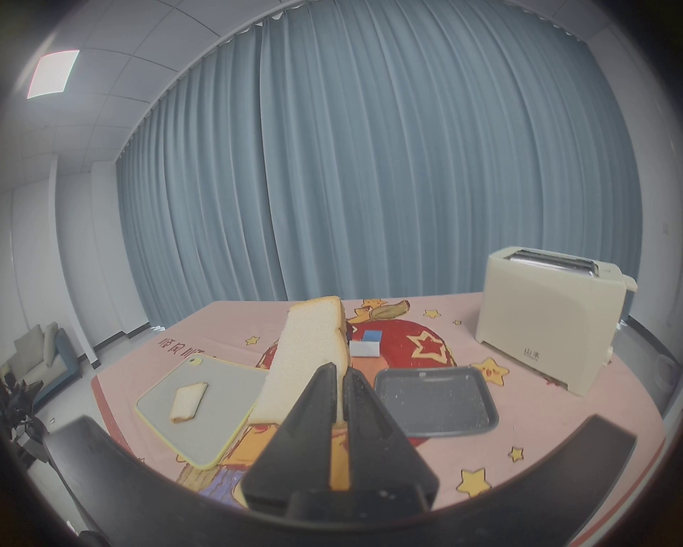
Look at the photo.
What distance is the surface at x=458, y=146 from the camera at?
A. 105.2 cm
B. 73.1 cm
B
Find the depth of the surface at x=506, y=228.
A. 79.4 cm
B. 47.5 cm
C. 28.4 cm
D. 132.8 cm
A
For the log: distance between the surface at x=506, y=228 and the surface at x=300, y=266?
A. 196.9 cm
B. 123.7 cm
B
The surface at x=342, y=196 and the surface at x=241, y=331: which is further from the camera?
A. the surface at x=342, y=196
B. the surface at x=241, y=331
A
